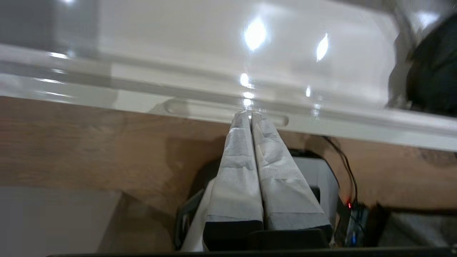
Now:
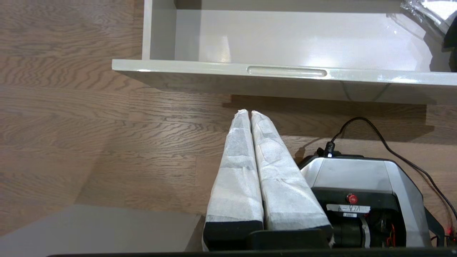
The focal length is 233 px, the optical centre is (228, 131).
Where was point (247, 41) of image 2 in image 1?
[180, 14]
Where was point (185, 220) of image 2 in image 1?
[102, 201]
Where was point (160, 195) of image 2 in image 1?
[69, 171]
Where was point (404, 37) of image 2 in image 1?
[370, 43]
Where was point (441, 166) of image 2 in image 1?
[357, 149]
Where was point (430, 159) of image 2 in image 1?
[351, 143]
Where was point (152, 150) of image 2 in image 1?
[54, 118]
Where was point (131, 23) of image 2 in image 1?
out of view
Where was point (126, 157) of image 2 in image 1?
[13, 125]
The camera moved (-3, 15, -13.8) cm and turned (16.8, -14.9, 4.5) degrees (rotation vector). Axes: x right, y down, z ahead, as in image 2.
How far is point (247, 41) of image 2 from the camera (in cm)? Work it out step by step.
Match in image 1: (180, 14)
Lens distortion: small
Without the rotation = (180, 14) rotated by (-16.8, 14.9, -4.5) degrees = (238, 94)
Shift in y = 94 - 41 = 53 px
Pixels from centre = 94 - 131 = -37 px
Depth = (focal length * move down - pixels from centre * move ahead) / shift = (233 * 15 - (-37) * (-13.8)) / 53 = (3495 - 510.6) / 53 = 2984.4 / 53 = 56.3 cm
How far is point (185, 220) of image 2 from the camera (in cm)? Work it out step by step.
Match in image 1: (102, 201)
Lens distortion: small
Without the rotation = (102, 201) rotated by (-16.8, 14.9, -4.5) degrees = (169, 281)
Shift in y = 281 - 220 = 61 px
Pixels from centre = 281 - 131 = 150 px
Depth = (focal length * move down - pixels from centre * move ahead) / shift = (233 * 15 - 150 * (-13.8)) / 61 = (3495 - (-2070)) / 61 = 5565 / 61 = 91.2 cm
